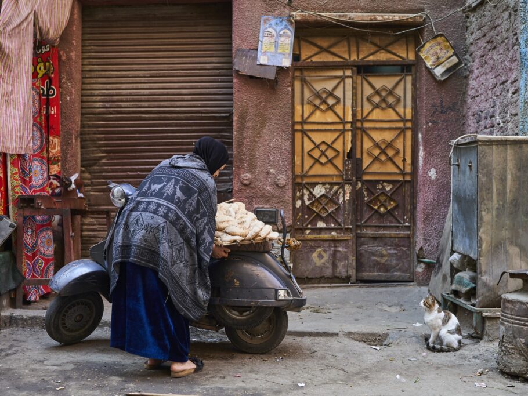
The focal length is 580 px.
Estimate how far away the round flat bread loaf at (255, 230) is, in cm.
453.5
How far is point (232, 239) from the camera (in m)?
4.406
